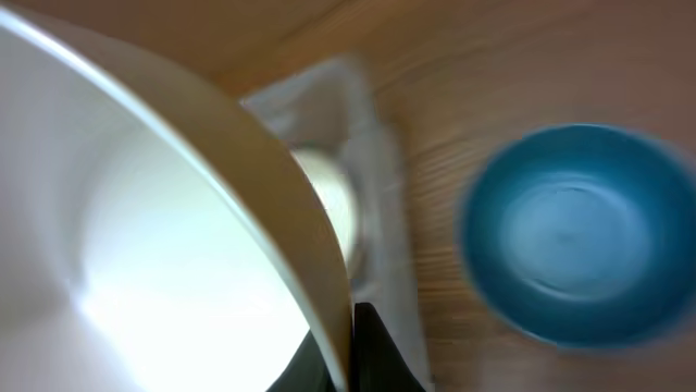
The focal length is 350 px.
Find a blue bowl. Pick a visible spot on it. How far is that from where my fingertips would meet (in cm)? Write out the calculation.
Where the fingertips would meet: at (344, 324), depth ≈ 9.5 cm
Blue bowl: at (579, 217), depth ≈ 30.8 cm
Forward = object depth − fingertip depth = 30.8 − 9.5 = 21.3 cm
Right of the fingertips ≈ 20.6 cm
Down from the fingertips ≈ -1.5 cm
Distance = √(forward² + right² + down²) = √(21.3² + 20.6² + (-1.5)²) = 29.7 cm
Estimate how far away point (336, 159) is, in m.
0.45
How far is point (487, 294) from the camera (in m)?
0.31
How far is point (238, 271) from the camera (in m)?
0.13
